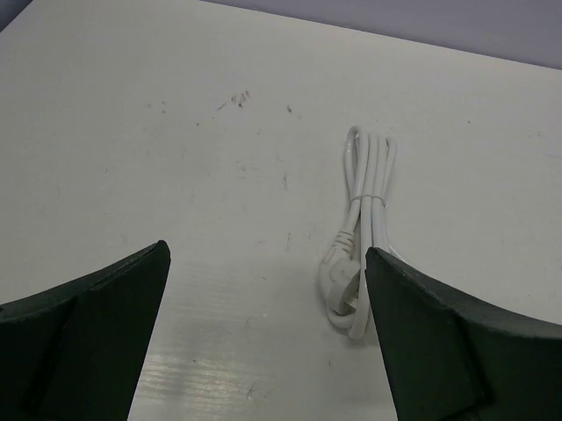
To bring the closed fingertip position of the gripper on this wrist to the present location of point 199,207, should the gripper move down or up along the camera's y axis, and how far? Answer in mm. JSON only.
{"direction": "up", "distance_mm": 22}

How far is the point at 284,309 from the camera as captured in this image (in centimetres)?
22.7

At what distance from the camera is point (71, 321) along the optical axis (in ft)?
0.27

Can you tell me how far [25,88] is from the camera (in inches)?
11.84

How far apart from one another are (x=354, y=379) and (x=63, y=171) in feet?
0.83

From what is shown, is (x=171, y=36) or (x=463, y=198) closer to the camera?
(x=463, y=198)

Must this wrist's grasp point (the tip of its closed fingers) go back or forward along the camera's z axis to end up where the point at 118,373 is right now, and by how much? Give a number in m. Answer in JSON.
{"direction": "back", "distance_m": 0.043}

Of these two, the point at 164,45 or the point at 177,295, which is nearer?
the point at 177,295

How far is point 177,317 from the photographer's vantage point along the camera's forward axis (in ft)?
0.70

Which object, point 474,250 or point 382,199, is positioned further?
point 474,250

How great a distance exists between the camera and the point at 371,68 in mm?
392

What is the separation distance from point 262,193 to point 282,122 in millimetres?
86

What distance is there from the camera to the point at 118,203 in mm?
252

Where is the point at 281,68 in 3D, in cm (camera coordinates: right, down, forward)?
(0.2, -15.4, 36.6)

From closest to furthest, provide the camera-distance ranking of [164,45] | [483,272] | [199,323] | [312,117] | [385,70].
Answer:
1. [199,323]
2. [483,272]
3. [312,117]
4. [164,45]
5. [385,70]

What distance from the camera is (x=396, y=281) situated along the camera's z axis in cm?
11.1

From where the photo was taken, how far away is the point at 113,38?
357mm

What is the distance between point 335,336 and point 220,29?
35.3 centimetres

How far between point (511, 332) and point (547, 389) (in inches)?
0.40

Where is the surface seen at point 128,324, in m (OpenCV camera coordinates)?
(-0.050, 0.037, 0.112)

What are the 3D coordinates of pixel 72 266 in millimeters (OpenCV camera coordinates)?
(-135, 35, 222)

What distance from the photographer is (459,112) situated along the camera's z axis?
1.221ft

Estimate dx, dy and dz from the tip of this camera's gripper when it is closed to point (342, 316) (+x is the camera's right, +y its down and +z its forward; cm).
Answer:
(4.6, 4.7, 6.7)

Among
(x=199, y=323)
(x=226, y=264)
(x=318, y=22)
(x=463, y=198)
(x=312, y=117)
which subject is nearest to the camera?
(x=199, y=323)

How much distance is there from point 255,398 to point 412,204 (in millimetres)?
194

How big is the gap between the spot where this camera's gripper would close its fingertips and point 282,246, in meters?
0.10

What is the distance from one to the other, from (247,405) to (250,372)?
0.02 meters
